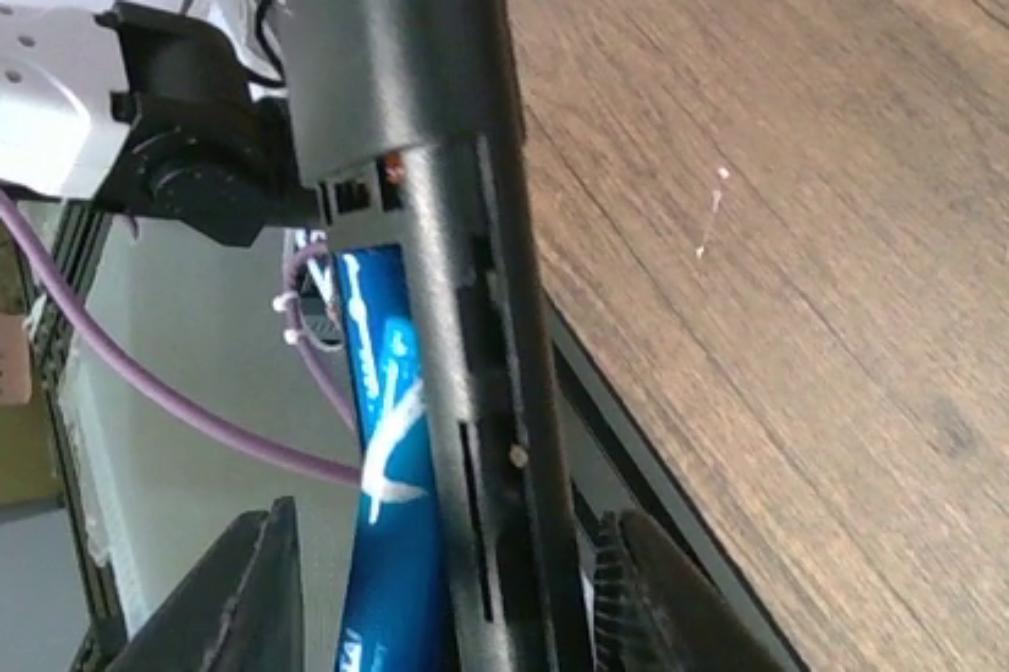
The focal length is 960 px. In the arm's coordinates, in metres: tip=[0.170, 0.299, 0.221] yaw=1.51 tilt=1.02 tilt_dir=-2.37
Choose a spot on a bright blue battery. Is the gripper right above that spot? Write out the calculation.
Bright blue battery: at (397, 599)
Spot straight below the gripper: (487, 566)
Error right in the image ≈ 0.003 m
Error up in the image ≈ -0.001 m
Image right, in the arm's axes = (cos(yaw), sin(yaw)) = (cos(1.51), sin(1.51)) = (0.061, 0.998)
Image up, in the arm's axes = (-sin(yaw), cos(yaw)) = (-0.998, 0.061)
Move = error right × image right + error up × image up = 0.003 × (0.061, 0.998) + (-0.001) × (-0.998, 0.061) = (0.001, 0.003) m
New position = tip + move = (0.170, 0.299) + (0.001, 0.003) = (0.171, 0.302) m
Distance to move = √(0.001² + 0.003²) = 0.003 m
Lined up (within 0.02 m)? 0.003 < 0.02, so yes
